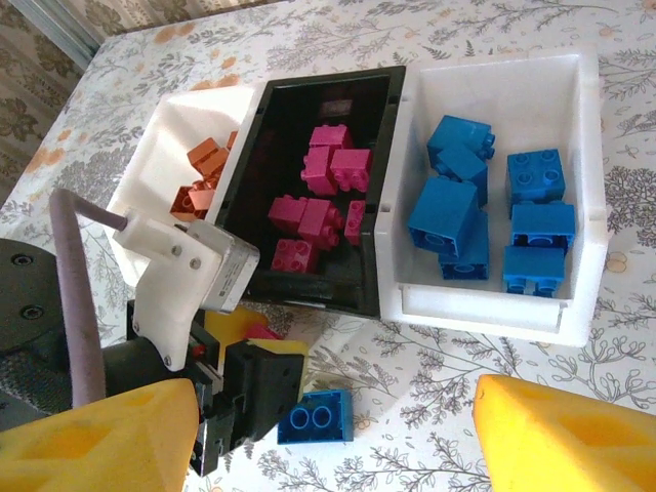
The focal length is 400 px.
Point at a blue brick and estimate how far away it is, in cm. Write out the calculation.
Position in the image: (322, 419)
Edge pixels: (313, 393), (316, 442)
Apparent size = sqrt((316 - 313)**2 + (442 - 393)**2) = 49 px
True size ~ 3.1 cm
Distance = focal length * true size / apparent size = 400 * 3.1 / 49 = 25.3 cm
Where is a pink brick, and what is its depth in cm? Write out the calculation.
Position in the image: (352, 163)
Edge pixels: (349, 189), (351, 149)
Apparent size = sqrt((351 - 349)**2 + (189 - 149)**2) = 40 px
True size ~ 3.4 cm
Distance = focal length * true size / apparent size = 400 * 3.4 / 40 = 34.0 cm
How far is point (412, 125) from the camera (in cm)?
27.5
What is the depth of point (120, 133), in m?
0.532
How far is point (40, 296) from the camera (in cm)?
14.0
